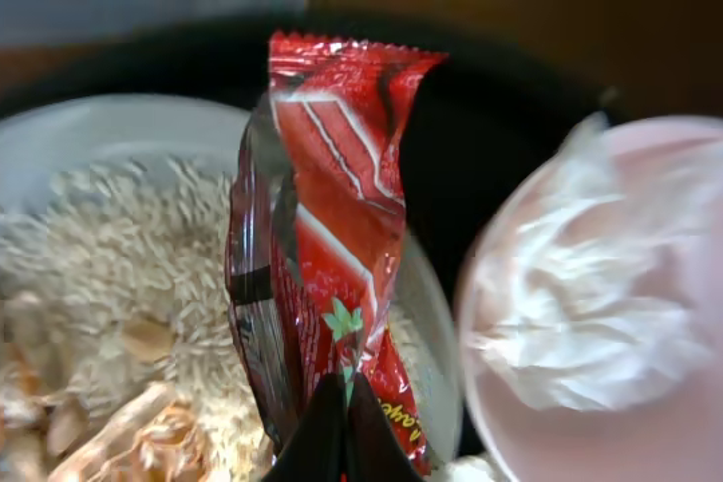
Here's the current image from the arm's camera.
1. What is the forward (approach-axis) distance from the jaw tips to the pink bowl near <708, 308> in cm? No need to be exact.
Still 5 cm.
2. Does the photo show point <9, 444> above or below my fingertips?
Point <9, 444> appears below the fingertips in the photo.
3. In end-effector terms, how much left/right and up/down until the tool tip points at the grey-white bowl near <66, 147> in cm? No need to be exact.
8 cm left and 4 cm up.
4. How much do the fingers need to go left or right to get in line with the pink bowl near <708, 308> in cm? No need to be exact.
Probably 12 cm right.
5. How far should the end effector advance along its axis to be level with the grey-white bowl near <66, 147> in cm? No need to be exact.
6 cm along the approach axis.
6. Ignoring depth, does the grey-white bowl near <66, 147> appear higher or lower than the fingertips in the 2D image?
In the 2D image, the grey-white bowl near <66, 147> appears higher than the fingertips.
